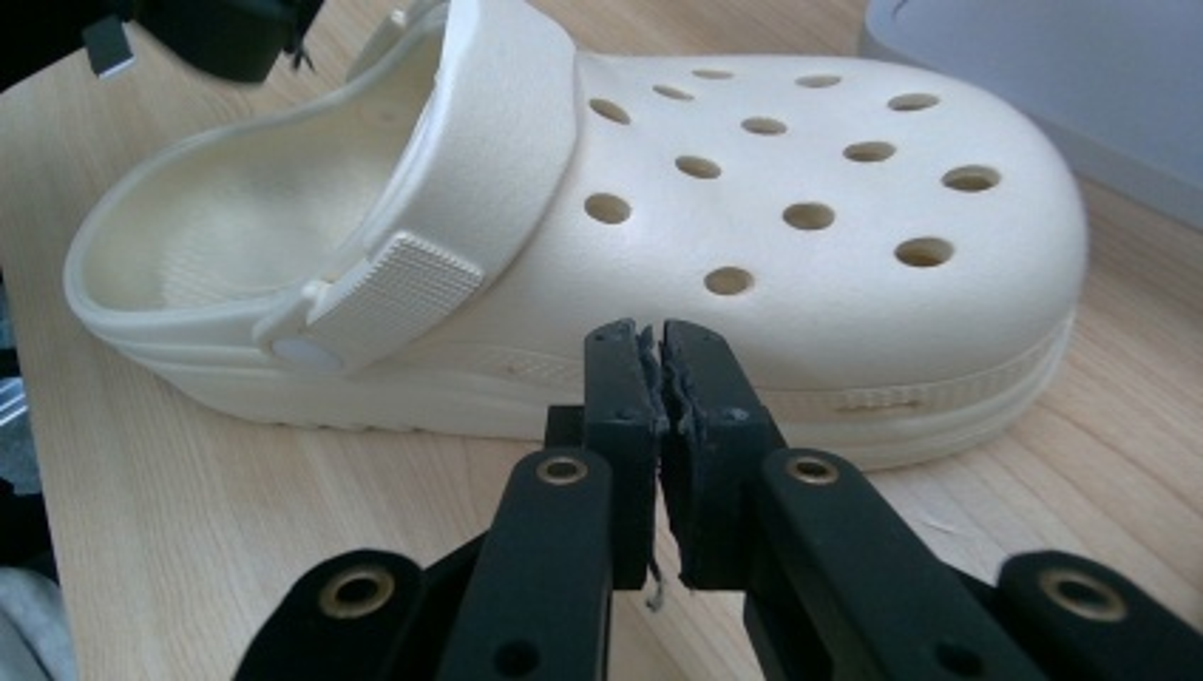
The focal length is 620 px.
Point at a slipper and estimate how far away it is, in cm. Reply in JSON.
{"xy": [356, 262], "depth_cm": 11.0}
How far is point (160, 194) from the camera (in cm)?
18.4
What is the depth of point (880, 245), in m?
0.102
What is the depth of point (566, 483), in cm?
6.8
